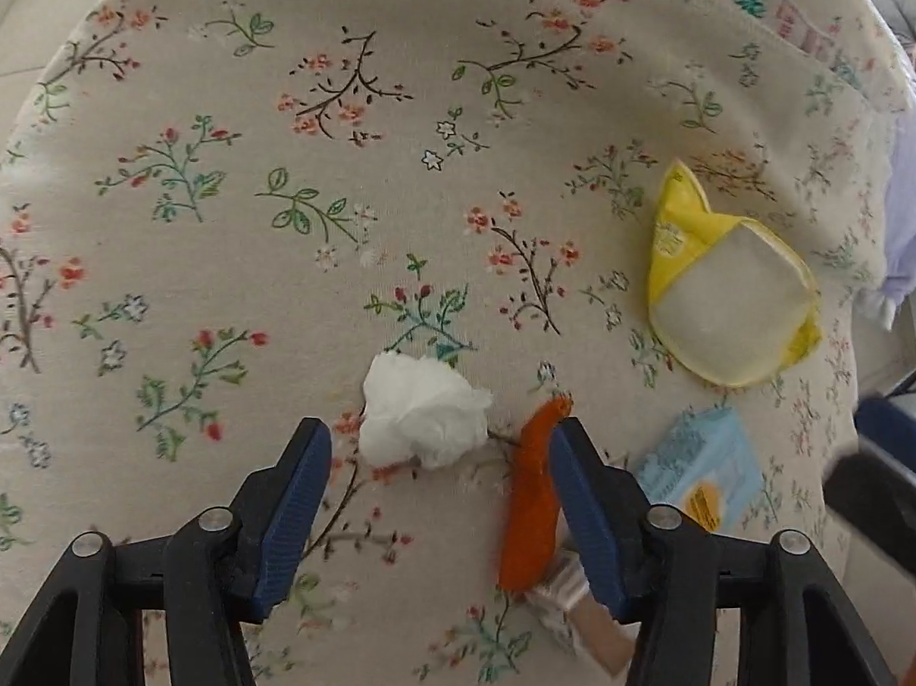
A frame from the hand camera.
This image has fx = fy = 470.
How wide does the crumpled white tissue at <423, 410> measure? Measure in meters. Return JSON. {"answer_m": 0.042}
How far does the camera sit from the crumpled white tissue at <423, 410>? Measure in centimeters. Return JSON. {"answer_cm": 14.8}
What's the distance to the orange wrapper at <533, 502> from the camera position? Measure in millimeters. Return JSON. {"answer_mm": 160}
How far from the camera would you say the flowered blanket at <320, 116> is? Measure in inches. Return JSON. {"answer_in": 7.0}
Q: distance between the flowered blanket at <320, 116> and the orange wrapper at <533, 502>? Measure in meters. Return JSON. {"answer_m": 0.174}
